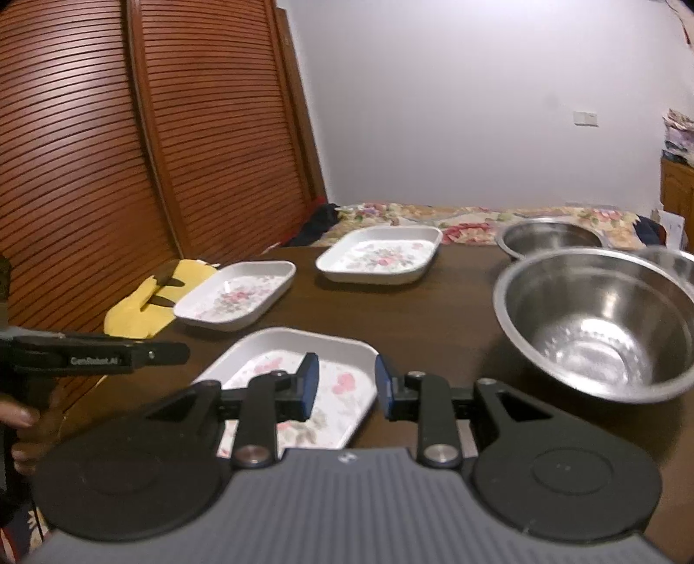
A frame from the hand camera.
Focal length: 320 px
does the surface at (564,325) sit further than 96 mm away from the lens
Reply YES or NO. YES
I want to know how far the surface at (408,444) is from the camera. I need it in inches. 7.2 in
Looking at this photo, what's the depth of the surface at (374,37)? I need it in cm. 173.9 cm
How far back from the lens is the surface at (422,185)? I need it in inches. 84.6 in
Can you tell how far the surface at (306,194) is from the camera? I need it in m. 1.439 m
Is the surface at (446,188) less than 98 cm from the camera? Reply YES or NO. NO
